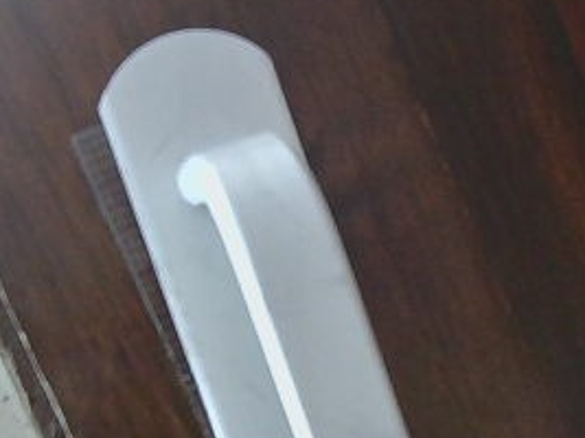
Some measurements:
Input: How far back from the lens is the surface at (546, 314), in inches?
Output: 9.8 inches from the camera.
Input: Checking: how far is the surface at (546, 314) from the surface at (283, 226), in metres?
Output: That's roughly 0.127 metres.
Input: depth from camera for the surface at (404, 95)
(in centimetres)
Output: 24.7 centimetres.
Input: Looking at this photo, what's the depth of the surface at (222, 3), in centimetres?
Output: 23.5 centimetres from the camera.
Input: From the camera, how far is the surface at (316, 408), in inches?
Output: Close to 5.5 inches.
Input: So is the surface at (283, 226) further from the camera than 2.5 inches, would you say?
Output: yep
